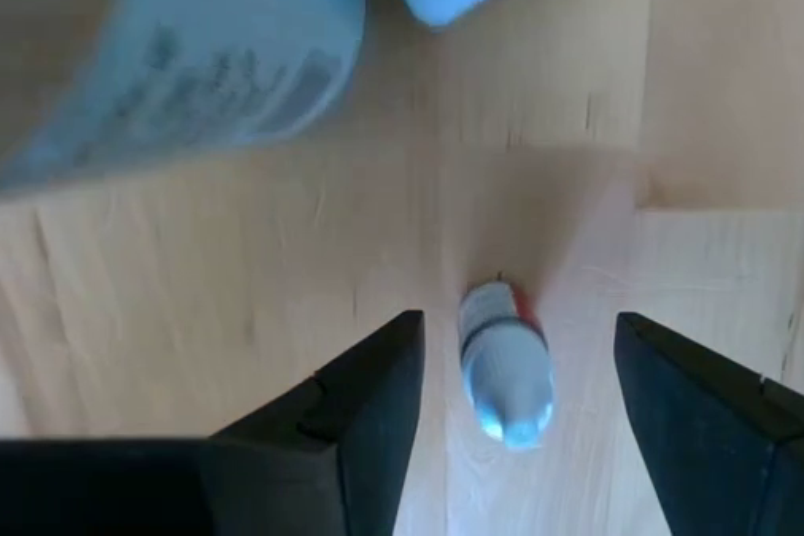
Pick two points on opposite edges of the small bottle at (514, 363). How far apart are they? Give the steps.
Physical size ≈ 1.9 cm
Edges: (459, 367), (551, 361)
Size in the image = √((551 − 459)² + (367 − 361)²) = 92 px
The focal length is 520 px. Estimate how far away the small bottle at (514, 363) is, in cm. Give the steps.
Depth = focal length × physical size / size in the image = 520 × 1.9 / 92 = 10.7 cm
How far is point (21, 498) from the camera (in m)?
0.035
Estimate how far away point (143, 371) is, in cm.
13.2
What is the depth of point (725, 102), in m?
0.120
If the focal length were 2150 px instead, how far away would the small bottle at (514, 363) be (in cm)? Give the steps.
Depth = focal length × physical size / size in the image = 2150 × 1.9 / 92 = 44.4 cm
